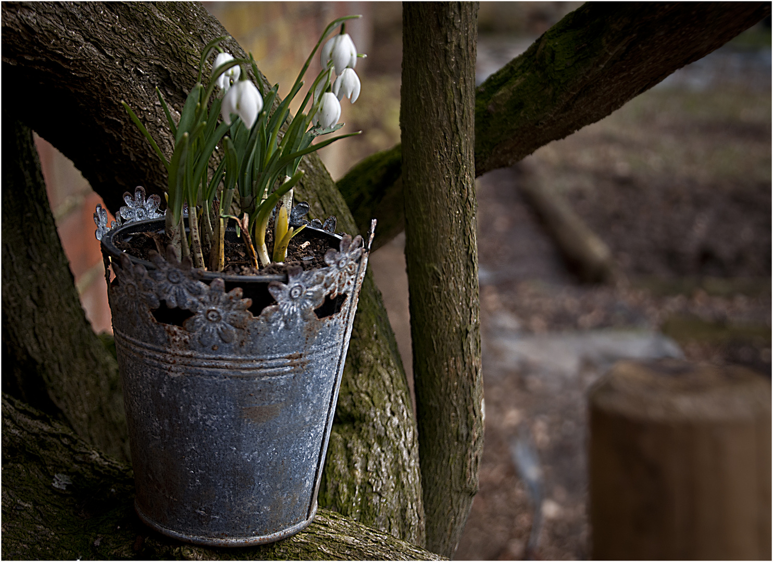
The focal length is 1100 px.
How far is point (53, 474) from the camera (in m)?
0.614
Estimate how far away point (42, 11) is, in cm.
57.8
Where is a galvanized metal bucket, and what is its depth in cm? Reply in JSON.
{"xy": [231, 386], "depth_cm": 52.1}
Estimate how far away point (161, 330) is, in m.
0.515
